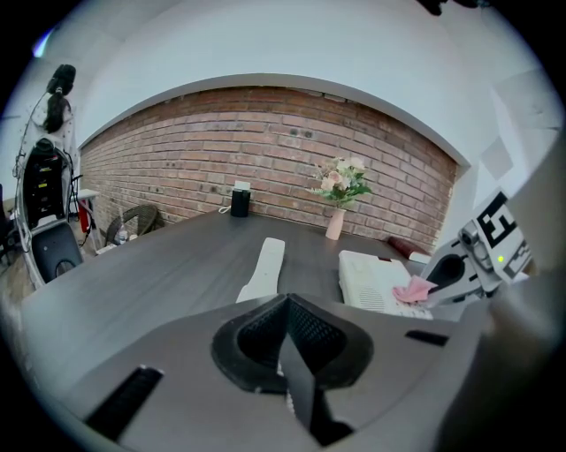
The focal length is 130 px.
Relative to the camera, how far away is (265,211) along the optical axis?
69.0 cm

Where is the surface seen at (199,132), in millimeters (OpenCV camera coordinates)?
(-492, -544, 598)

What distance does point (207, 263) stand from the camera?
0.796 ft

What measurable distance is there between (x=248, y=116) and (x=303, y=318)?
2.687 feet

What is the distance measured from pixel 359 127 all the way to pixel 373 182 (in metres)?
0.293

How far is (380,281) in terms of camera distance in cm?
19.2

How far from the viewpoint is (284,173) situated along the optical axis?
24.87 inches

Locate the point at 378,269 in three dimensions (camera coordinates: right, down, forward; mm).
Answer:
(180, 83, 217)

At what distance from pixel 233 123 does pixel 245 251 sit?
26.90 inches

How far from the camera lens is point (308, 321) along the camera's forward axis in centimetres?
7.2

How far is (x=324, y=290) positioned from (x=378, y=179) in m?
0.656

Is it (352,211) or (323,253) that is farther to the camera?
(352,211)

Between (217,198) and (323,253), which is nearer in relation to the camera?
(323,253)

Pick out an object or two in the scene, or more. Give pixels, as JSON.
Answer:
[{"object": "pink cloth", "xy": [412, 289]}]

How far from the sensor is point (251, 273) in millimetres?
249

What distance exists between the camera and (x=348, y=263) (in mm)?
225

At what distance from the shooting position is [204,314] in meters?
0.062
